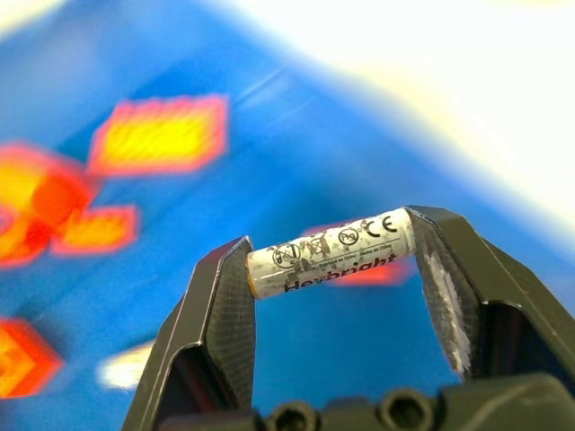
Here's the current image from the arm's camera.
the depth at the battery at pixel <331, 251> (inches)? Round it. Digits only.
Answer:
4
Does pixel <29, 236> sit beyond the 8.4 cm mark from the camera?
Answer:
yep
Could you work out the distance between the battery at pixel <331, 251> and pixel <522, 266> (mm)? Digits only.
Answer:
42
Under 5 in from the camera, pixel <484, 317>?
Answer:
yep
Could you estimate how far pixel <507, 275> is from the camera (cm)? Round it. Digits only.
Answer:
6
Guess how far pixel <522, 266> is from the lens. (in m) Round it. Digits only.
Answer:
0.07
